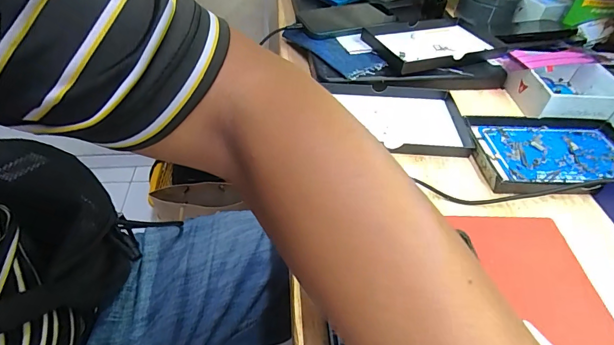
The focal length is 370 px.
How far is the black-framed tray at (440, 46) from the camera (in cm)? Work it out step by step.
Endpoints: (362, 33), (502, 48)
Physical span ≈ 19.4 cm
Apparent span = √((502 - 362)² + (48 - 33)²) = 141 px
Distance = focal length · physical span / apparent span = 370 · 19.4 / 141 = 50.9 cm
